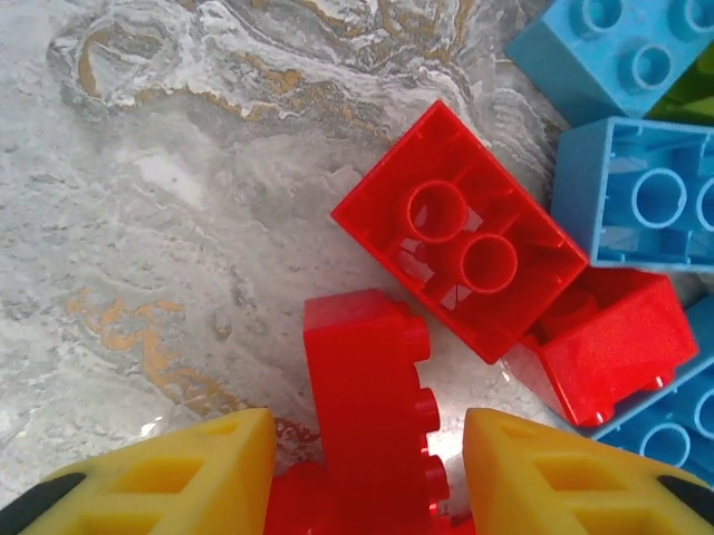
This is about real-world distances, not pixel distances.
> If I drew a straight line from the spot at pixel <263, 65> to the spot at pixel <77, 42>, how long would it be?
It comes to 4.2 cm.
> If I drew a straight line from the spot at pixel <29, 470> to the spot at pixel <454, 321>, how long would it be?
It comes to 11.2 cm.
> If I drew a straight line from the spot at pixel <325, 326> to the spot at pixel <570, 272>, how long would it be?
It comes to 5.3 cm.
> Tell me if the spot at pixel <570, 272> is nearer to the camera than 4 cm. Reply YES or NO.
NO
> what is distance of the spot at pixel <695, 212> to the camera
The depth is 9.7 cm.
